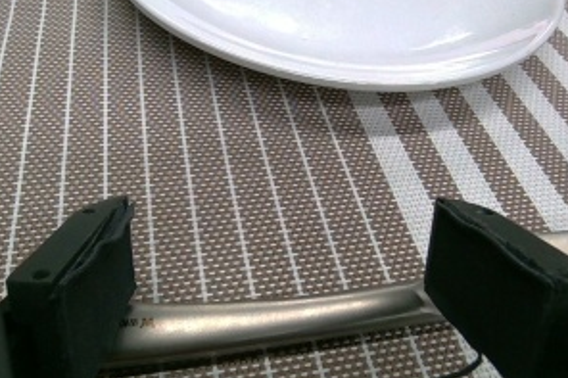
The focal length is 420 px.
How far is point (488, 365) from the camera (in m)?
0.105
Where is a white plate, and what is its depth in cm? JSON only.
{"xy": [355, 29], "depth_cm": 17.3}
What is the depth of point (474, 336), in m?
0.077
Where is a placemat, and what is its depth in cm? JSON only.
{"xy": [281, 175], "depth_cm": 13.4}
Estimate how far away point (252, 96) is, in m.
0.153
